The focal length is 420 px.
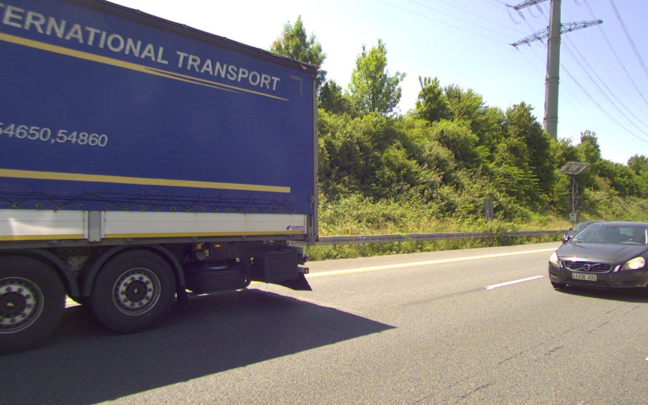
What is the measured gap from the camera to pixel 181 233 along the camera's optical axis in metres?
5.63

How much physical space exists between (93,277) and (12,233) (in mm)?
1259

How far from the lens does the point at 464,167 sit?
3386 cm

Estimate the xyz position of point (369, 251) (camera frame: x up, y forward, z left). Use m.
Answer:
(-1.90, 16.96, -1.85)

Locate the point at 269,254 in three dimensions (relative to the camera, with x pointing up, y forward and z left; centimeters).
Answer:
(-84, 700, 90)

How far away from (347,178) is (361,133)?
12.9 feet

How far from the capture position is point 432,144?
31.8 metres

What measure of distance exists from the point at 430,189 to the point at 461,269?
1492 cm

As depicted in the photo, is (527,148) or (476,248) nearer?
(476,248)

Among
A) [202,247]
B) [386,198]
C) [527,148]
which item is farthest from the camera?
[527,148]

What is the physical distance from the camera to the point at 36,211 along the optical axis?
4.78 m

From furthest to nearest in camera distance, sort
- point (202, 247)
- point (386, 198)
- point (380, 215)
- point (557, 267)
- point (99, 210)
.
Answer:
1. point (386, 198)
2. point (380, 215)
3. point (557, 267)
4. point (202, 247)
5. point (99, 210)

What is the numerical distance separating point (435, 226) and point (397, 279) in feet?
40.7

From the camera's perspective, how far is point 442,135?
116 feet

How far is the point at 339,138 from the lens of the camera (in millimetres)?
25666

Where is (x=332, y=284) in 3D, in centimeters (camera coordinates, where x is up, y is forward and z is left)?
(-173, 906, -18)

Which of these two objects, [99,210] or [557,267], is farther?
[557,267]

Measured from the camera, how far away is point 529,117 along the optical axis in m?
46.2

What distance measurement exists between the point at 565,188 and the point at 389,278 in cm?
3928

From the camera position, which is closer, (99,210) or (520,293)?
(99,210)

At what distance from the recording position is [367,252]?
16.9 meters

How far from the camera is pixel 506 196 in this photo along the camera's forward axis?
34939 millimetres

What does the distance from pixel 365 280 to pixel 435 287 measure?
1665 mm
